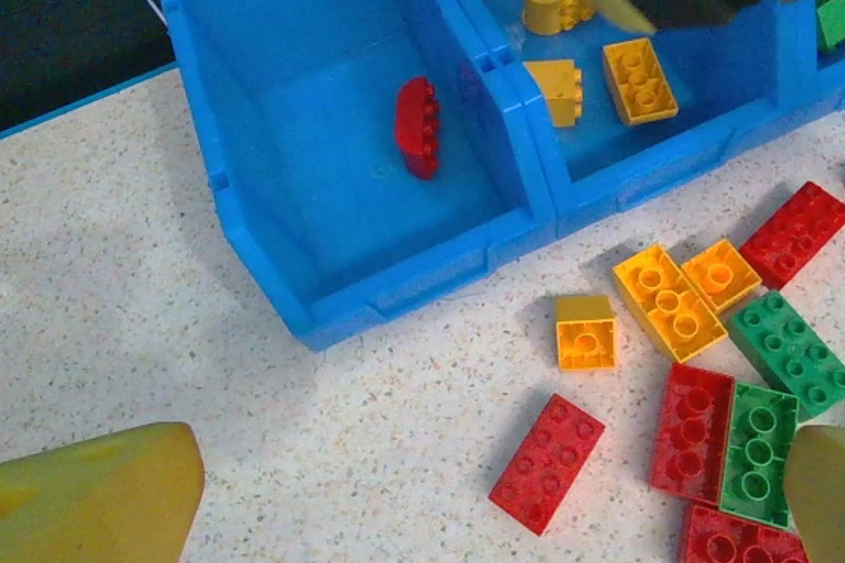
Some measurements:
[request] Suppose the photo fades out column by column, beginning on the left. Is the red lego at [557, 446] gone before the middle of the picture?
A) no
B) yes
[reply] A)
[request] Between saying the yellow lego at [637, 82] is on the photo's right and saying it is on the photo's left, which is the mistake, the first or the second?
A) the second
B) the first
[reply] A)
[request] If I pad the canvas so the yellow lego at [637, 82] ends up centred, which side needs no padding, right or left?
A) right
B) left
[reply] B)
